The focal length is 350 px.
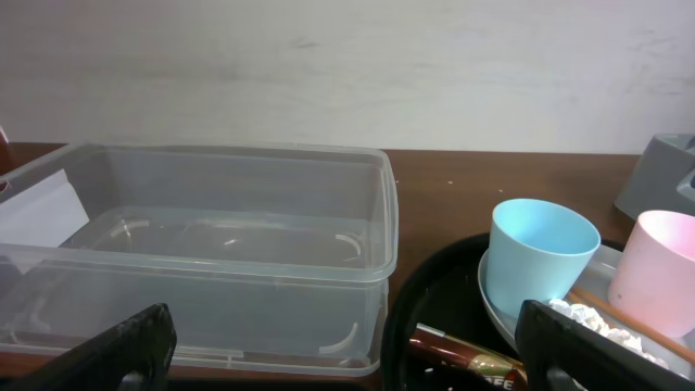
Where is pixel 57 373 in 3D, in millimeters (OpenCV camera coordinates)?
(-50, 30, 60)

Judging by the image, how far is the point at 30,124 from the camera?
23.21 inches

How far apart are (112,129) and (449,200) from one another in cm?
56.7

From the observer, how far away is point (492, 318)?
0.945 ft

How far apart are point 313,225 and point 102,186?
9.10 inches

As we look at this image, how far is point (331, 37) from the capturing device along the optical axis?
53.4 cm

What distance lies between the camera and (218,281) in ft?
0.699

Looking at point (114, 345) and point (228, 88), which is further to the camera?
point (228, 88)

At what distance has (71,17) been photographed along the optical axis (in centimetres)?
51.2

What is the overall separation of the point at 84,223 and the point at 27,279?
0.487ft

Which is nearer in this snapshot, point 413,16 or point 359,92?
point 413,16

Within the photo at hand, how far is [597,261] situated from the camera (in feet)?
1.182

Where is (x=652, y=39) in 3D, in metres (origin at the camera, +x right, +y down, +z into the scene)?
(0.477, -0.247, 0.549)

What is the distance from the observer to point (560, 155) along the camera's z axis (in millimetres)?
636

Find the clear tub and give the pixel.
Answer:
[207, 250]

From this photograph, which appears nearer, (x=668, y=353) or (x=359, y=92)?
(x=668, y=353)

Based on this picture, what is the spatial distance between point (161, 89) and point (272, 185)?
0.328 m

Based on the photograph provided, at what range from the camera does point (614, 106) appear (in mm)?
603
